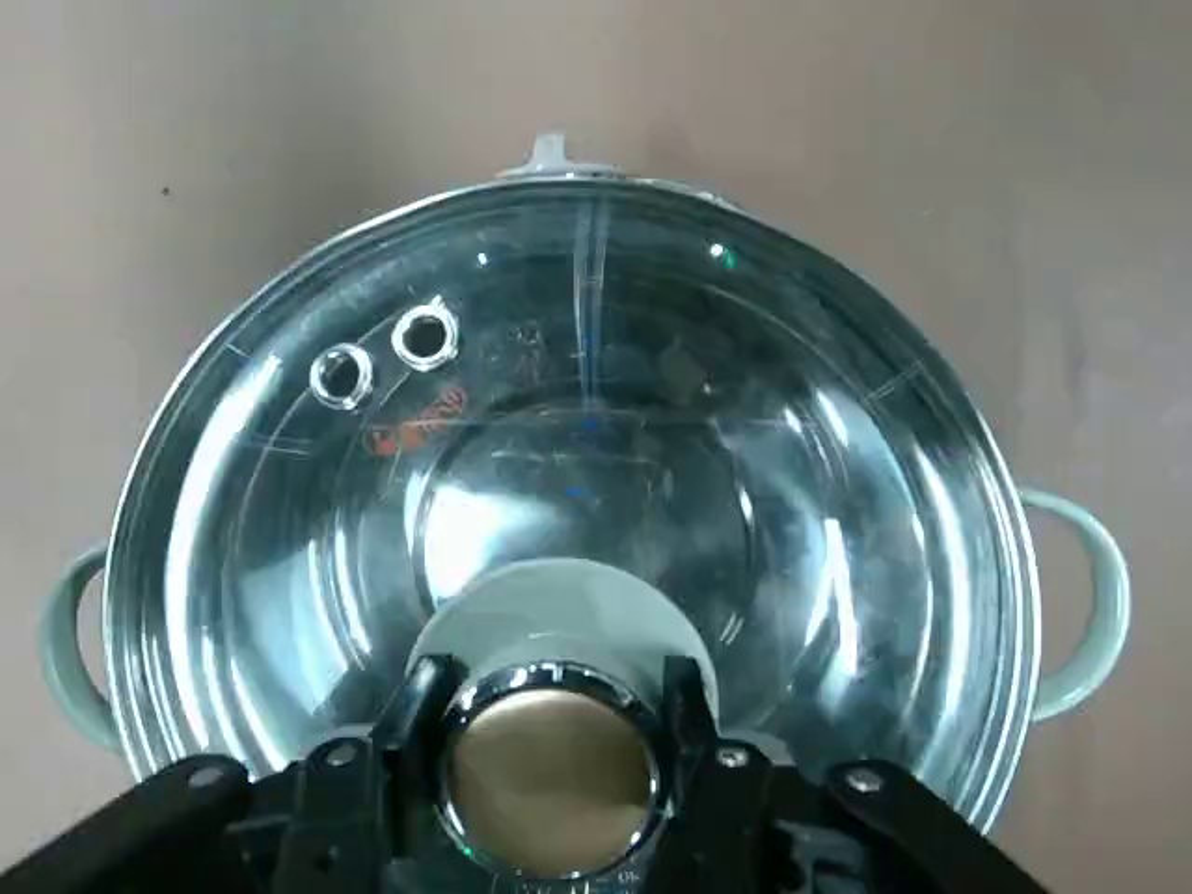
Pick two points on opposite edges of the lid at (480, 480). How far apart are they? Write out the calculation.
Actual size ≈ 23.2 cm
Edges: (136, 460), (1019, 513)
Size in the image = √((1019 - 136)² + (513 - 460)²) = 885 px
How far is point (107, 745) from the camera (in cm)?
20.4
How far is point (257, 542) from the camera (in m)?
0.214
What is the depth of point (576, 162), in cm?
29.8
